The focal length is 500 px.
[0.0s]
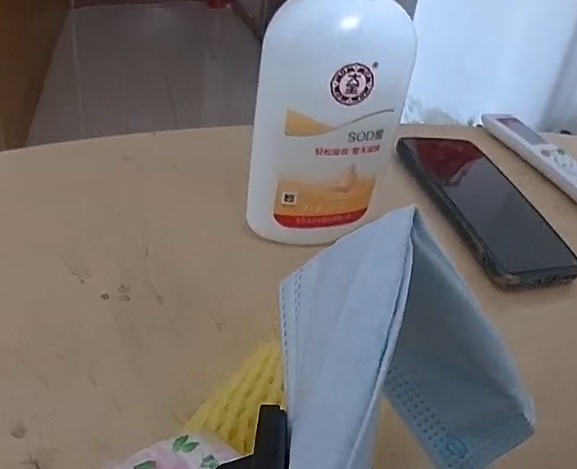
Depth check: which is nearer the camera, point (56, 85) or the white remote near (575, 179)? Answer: The white remote near (575, 179).
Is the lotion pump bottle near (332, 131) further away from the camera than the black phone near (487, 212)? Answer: No.
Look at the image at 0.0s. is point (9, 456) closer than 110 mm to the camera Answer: No.
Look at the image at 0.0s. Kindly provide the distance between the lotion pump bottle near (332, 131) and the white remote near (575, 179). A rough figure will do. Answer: ~266 mm.
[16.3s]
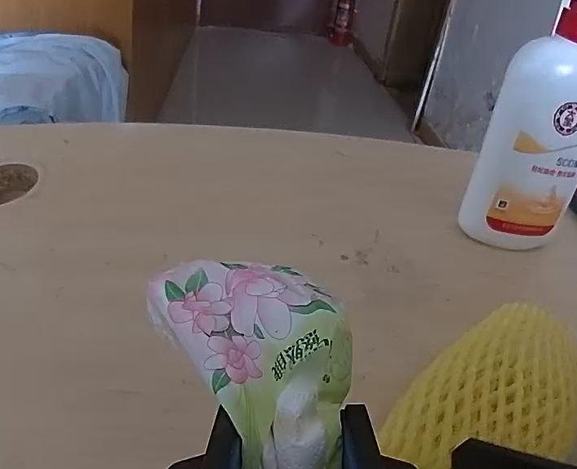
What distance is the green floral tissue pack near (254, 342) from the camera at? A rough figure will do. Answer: ~108 mm.
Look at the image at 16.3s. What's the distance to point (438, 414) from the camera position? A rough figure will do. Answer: ~168 mm.
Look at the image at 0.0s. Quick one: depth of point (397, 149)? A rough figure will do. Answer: ~392 mm.
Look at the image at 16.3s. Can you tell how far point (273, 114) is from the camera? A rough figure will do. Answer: ~2381 mm.
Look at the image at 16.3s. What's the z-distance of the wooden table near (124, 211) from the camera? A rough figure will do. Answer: ~302 mm.
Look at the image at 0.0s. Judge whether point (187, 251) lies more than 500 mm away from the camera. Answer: No.
